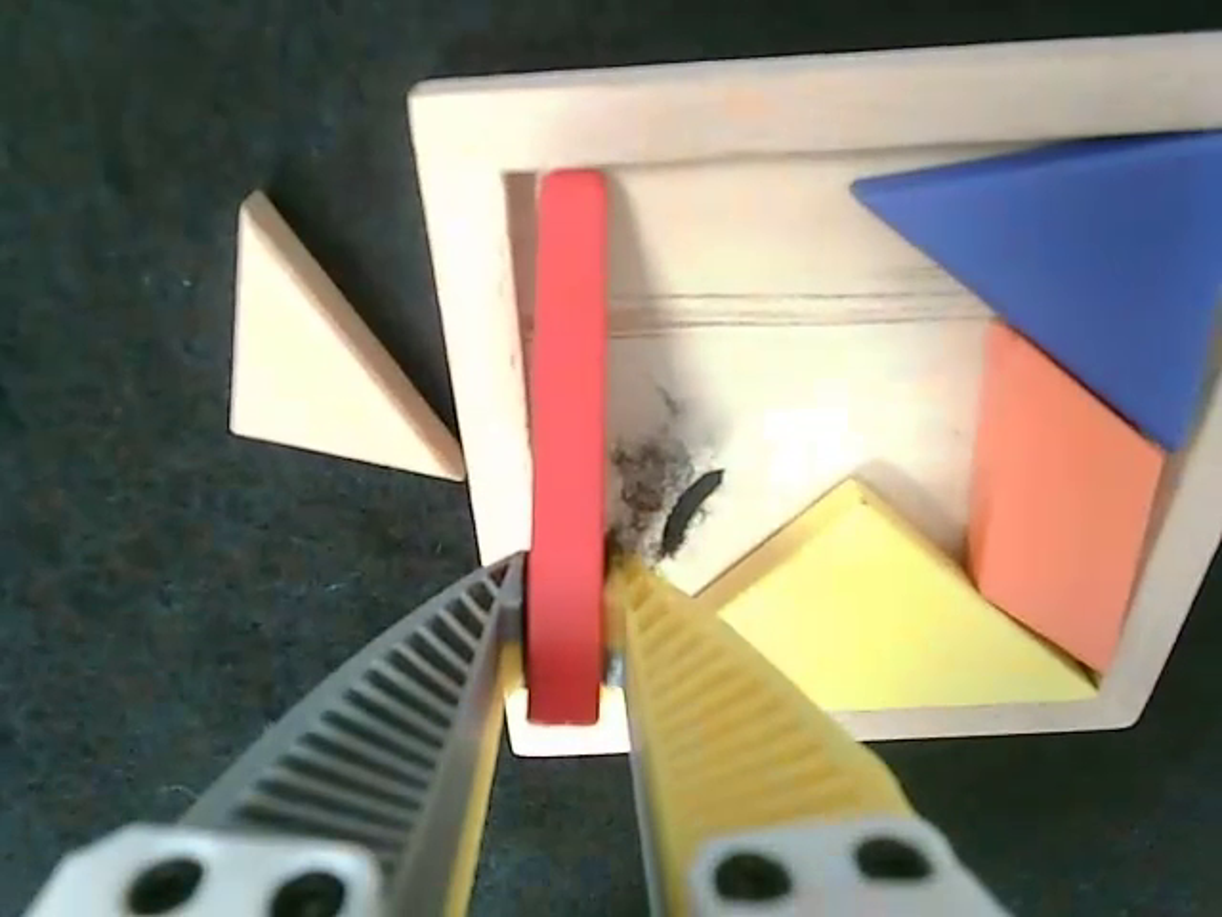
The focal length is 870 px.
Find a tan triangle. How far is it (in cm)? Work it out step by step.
Location: (319, 386)
Edges: (235, 430), (366, 328)
Size in pixels = √((366 − 235)² + (430 − 328)²) = 166 px
Physical size ≈ 2.5 cm
Depth = focal length × physical size / size in pixels = 870 × 2.5 / 166 = 13.1 cm
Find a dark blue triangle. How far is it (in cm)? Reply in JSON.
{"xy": [1089, 239], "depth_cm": 11.1}
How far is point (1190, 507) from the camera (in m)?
0.134
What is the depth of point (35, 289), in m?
0.120
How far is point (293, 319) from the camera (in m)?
0.114
